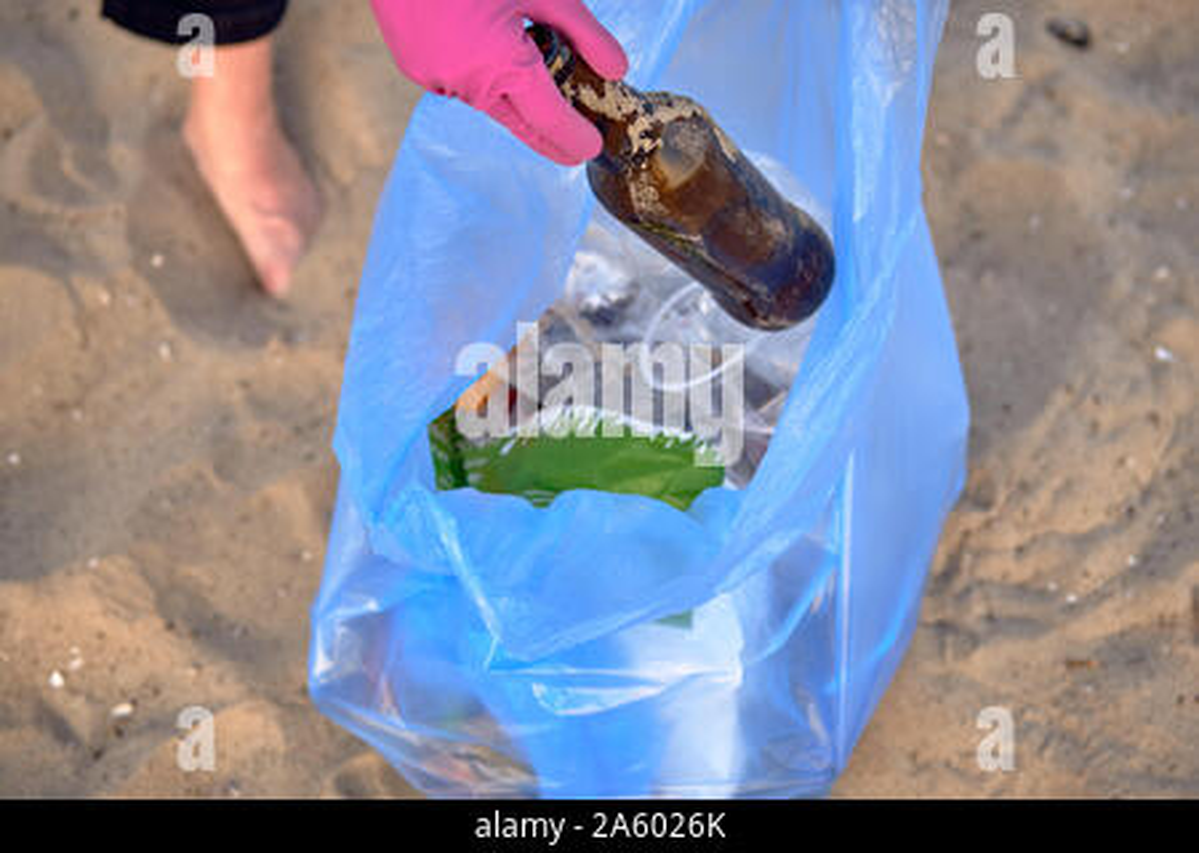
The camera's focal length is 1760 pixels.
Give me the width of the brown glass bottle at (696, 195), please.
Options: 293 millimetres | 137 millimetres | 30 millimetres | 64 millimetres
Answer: 64 millimetres
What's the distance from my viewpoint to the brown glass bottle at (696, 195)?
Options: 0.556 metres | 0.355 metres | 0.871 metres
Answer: 0.871 metres
